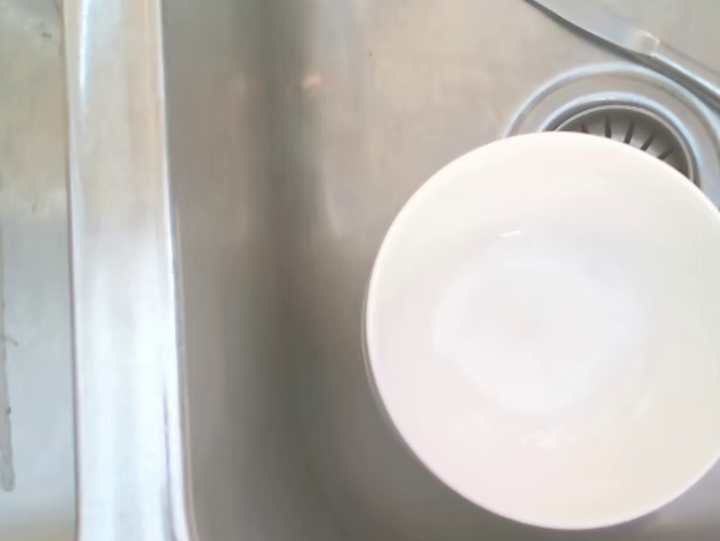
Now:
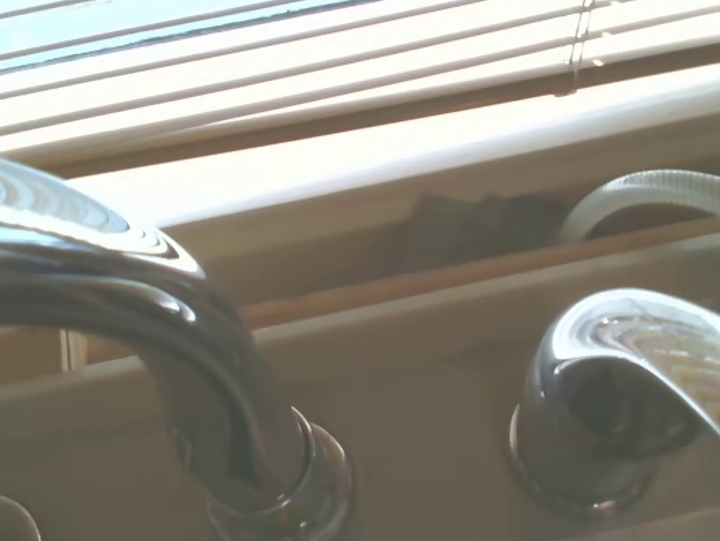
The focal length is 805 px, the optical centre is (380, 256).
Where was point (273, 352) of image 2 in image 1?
out of view
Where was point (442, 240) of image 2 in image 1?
out of view
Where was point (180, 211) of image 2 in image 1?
out of view
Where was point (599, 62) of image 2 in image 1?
out of view
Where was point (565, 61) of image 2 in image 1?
out of view
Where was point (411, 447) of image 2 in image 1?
out of view
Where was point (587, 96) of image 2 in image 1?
out of view
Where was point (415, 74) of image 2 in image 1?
out of view
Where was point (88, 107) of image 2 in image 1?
out of view
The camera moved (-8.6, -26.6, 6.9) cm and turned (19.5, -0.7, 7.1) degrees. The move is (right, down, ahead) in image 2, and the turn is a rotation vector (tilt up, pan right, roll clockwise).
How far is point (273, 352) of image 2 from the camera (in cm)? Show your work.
Same point in image 1: out of view, so can't triangulate
Estimated depth ≈ 30.5 cm
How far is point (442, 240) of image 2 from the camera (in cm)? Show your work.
Same point in image 1: out of view, so can't triangulate
Estimated depth ≈ 48.8 cm
